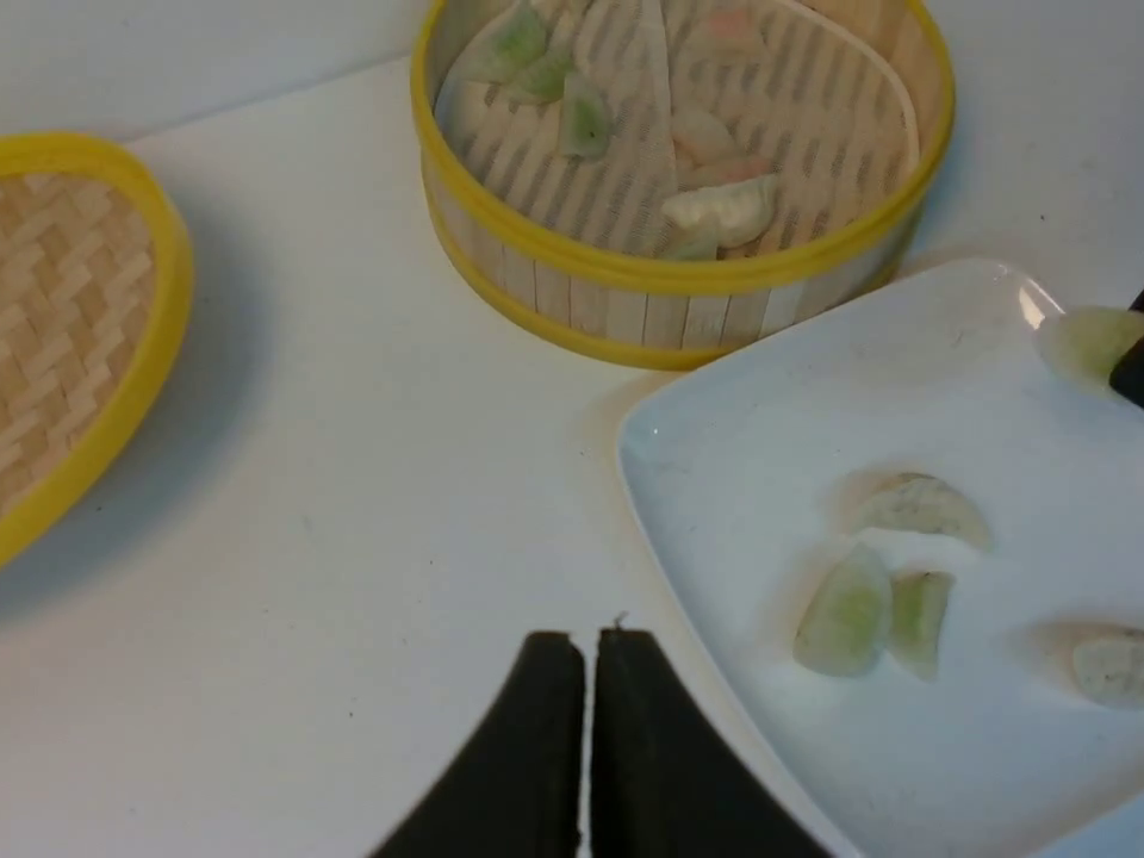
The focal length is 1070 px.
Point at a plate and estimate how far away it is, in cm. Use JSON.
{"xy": [974, 764], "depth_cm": 42.1}
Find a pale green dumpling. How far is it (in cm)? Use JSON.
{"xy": [588, 117], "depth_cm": 53.2}
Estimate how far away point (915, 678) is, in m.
0.437
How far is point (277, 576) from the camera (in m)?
0.454
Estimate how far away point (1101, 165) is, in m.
0.586
